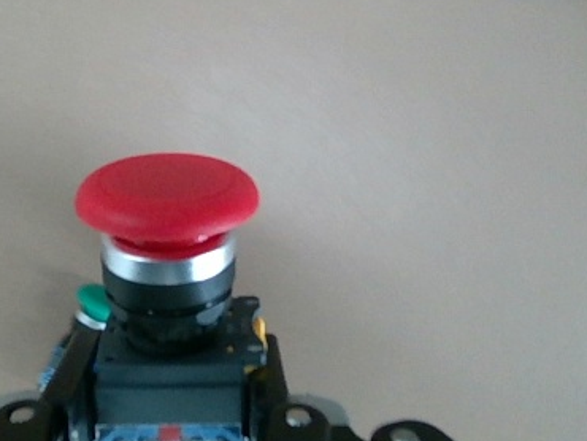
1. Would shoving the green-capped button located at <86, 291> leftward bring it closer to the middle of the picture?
no
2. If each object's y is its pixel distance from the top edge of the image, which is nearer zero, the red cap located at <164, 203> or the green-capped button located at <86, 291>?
the red cap
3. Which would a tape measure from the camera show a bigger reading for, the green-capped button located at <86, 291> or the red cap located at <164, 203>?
the green-capped button
